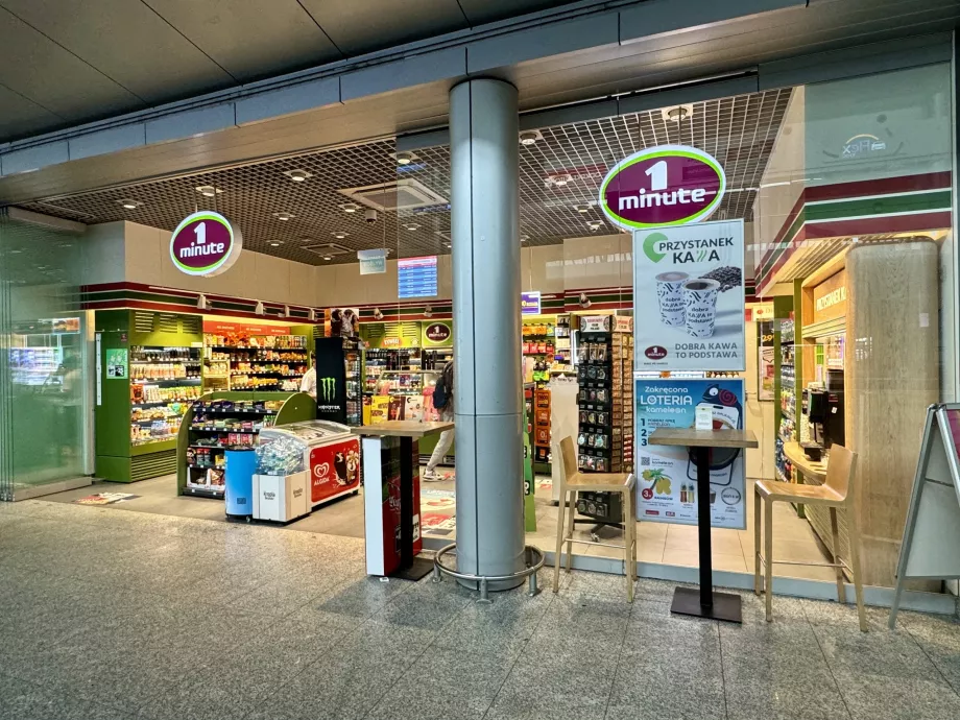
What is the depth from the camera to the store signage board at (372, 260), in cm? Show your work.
Edge pixels: (357, 258), (387, 258)
True size across the view ≈ 27.7 cm
Size in pixels = 387 − 357 = 30 px
Focal length ≈ 580 px
Depth = focal length × true size / size in pixels = 580 × 27.7 / 30 = 535.5 cm
